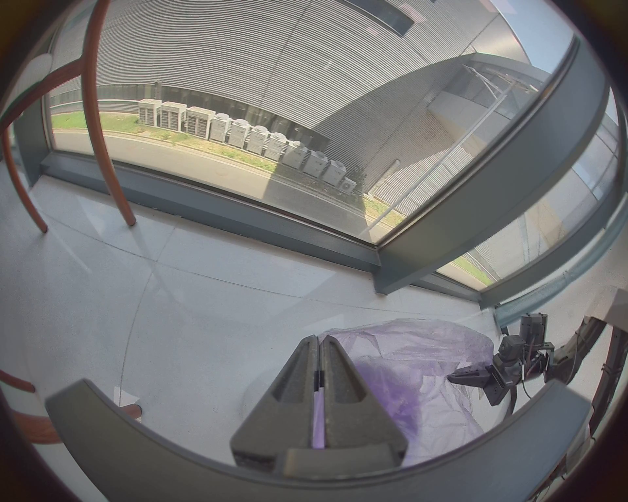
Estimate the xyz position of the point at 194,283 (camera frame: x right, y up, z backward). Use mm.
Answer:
(-259, -70, -319)

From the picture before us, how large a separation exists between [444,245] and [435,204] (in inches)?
5.05

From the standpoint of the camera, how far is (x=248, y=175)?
39.8cm

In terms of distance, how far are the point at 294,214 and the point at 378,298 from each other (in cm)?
39.4

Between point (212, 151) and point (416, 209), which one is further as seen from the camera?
point (416, 209)

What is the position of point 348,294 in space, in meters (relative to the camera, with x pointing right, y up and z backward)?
(0.102, -0.134, -0.499)

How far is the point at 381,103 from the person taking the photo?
264mm

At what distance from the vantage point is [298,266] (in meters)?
0.469

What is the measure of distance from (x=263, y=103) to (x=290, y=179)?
7.46 inches

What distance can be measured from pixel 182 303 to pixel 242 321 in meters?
0.133

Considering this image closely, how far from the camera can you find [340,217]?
50.8cm

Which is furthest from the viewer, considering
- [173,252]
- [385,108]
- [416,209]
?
[416,209]

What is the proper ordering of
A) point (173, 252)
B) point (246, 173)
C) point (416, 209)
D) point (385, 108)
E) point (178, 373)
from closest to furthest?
1. point (178, 373)
2. point (385, 108)
3. point (173, 252)
4. point (246, 173)
5. point (416, 209)

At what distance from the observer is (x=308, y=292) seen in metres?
0.441

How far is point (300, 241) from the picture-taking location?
18.05 inches

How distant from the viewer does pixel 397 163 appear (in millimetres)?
366

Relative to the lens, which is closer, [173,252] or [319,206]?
[173,252]

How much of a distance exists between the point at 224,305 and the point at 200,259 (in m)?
0.125

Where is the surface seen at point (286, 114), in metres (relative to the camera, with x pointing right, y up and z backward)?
(-0.057, 0.281, -0.291)

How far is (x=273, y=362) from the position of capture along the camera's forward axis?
1.025 ft

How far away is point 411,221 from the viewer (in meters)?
0.476

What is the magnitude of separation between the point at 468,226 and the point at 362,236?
12.74 inches

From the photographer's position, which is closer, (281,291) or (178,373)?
(178,373)
